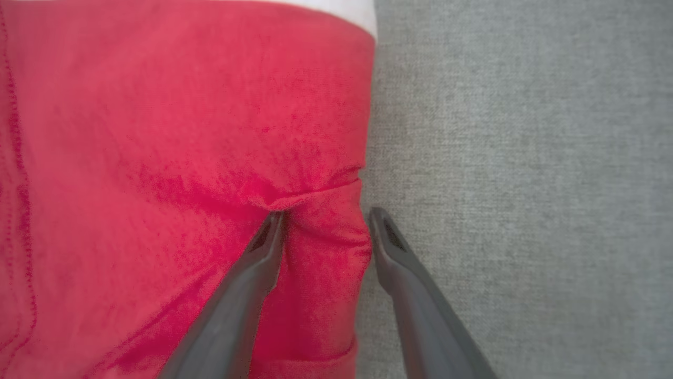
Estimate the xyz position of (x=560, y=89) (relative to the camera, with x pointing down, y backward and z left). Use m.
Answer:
(-0.042, -0.087, -0.079)

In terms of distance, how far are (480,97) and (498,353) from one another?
94mm

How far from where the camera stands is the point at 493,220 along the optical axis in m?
0.091

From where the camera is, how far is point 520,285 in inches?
3.51

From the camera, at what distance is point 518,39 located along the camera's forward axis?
0.091m

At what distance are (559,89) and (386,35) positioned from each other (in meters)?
0.066

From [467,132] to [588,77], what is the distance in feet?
0.149

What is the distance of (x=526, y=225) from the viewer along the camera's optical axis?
0.089 metres

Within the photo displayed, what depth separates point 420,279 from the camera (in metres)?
0.074

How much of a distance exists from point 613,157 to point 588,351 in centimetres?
6.8

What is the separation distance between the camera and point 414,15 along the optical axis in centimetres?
10.0

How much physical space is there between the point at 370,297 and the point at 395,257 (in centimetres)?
2.7

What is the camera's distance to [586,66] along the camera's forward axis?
86 millimetres

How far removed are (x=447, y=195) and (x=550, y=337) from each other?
0.062 meters

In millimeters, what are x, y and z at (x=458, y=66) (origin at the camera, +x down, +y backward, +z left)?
(-53, -95, -46)

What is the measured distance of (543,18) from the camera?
9.0 centimetres

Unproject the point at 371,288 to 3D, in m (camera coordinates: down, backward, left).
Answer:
(0.031, -0.100, -0.014)

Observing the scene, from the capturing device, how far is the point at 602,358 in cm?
8.4
